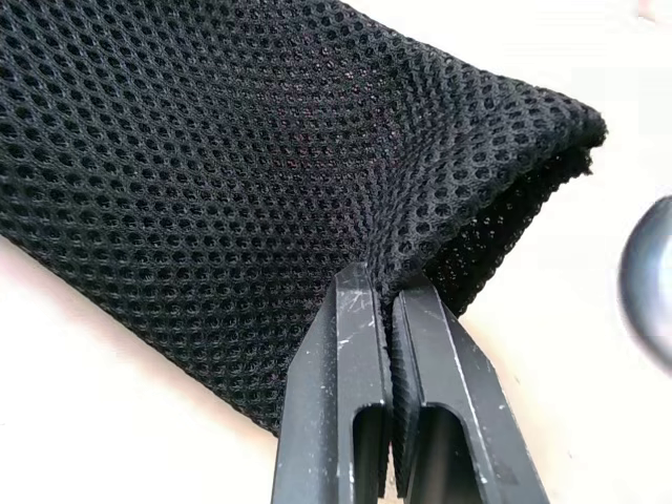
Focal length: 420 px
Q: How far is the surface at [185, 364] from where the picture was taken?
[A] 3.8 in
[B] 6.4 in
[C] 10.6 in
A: A
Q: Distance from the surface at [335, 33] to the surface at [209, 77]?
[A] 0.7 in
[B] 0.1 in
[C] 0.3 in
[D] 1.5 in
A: D
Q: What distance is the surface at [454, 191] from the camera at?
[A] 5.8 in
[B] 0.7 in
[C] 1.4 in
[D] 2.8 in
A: D
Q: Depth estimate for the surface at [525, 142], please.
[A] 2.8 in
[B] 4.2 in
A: A
